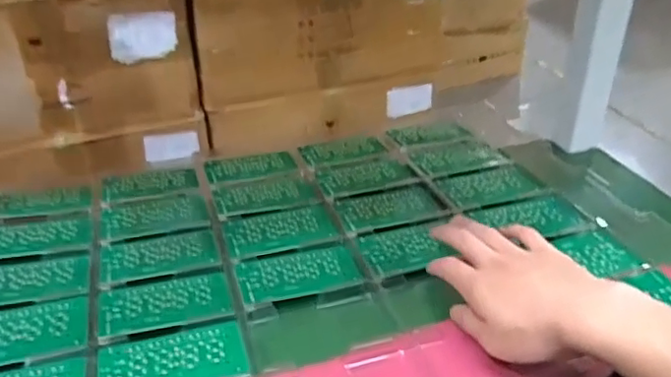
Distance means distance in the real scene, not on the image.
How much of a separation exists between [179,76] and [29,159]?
0.31 metres

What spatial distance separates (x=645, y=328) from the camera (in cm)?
33.7

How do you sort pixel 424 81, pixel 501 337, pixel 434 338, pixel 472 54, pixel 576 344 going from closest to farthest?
pixel 576 344 < pixel 501 337 < pixel 434 338 < pixel 424 81 < pixel 472 54

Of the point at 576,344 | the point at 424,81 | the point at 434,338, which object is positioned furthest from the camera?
the point at 424,81

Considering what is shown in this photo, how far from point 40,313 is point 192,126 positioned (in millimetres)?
689

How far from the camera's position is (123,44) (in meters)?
1.01

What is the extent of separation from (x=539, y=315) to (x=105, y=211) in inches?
17.35

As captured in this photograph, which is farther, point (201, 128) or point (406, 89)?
point (406, 89)

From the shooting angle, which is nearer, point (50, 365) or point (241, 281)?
point (50, 365)

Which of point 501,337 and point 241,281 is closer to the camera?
point 501,337

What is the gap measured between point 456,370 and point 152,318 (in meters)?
0.24

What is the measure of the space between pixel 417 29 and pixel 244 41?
1.142 feet

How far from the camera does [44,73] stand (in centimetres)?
98.4

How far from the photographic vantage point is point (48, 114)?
101.8cm

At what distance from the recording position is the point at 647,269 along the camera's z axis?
1.658 feet

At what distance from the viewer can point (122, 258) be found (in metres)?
0.55

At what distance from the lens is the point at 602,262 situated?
1.722 ft

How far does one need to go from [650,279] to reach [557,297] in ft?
0.51

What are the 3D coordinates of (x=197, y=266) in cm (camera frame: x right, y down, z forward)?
(-12.7, 7.1, 53.6)

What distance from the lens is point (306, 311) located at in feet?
1.62

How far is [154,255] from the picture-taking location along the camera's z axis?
54.9 cm

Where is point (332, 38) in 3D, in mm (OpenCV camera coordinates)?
(-7, -291, 1149)

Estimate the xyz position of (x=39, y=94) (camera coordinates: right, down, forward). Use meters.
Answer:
(-0.507, -0.160, 0.997)
